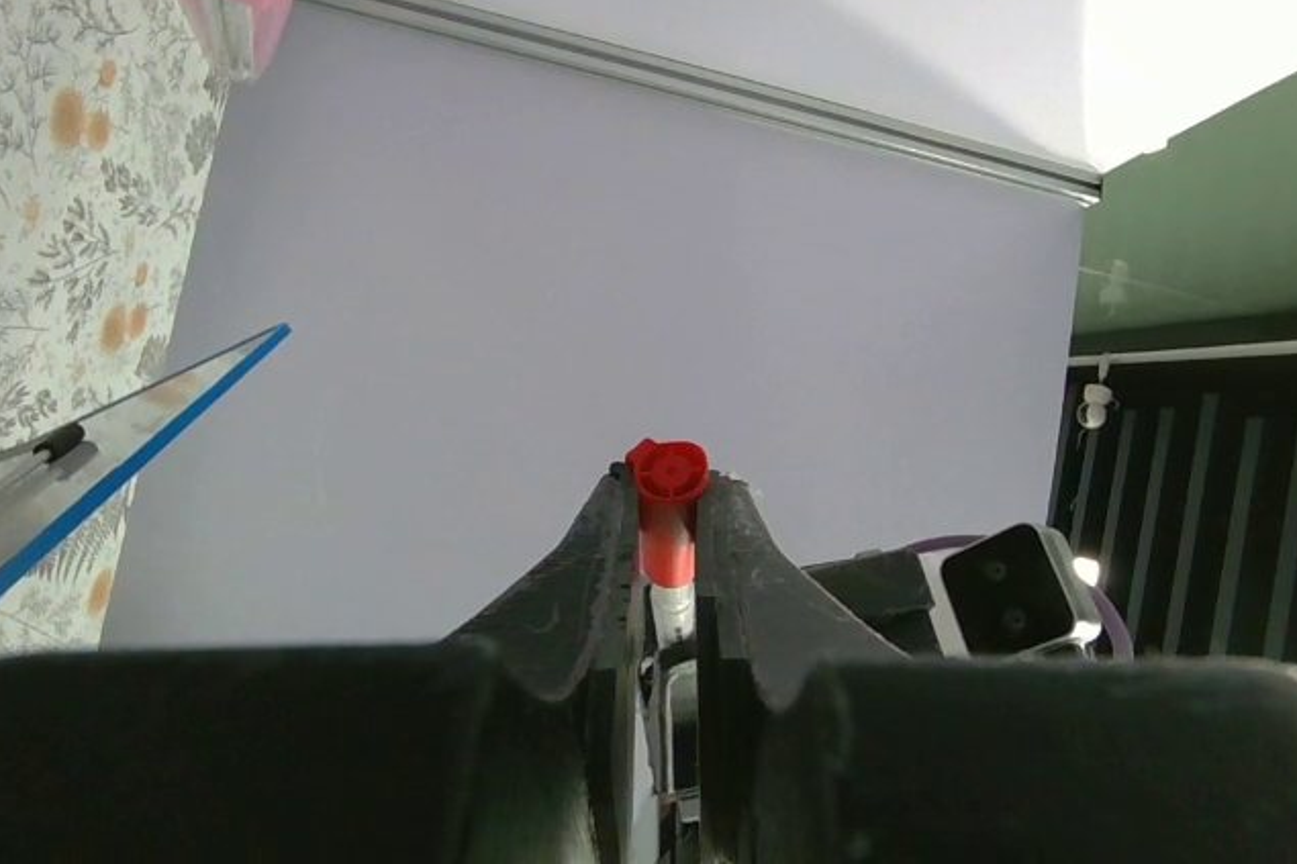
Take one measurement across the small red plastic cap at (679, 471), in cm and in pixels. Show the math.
Real size ≈ 1.1 cm
Endpoints: (634, 471), (707, 471)
Size in the image = 707 - 634 = 73 px
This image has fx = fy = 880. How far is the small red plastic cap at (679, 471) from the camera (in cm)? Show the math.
Depth = focal length * real size / size in the image = 880 * 1.1 / 73 = 13.3 cm
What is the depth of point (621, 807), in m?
0.068
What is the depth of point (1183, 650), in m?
2.343
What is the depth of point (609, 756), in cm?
6.0
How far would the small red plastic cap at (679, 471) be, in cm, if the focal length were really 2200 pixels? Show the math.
Depth = focal length * real size / size in the image = 2200 * 1.1 / 73 = 33.2 cm
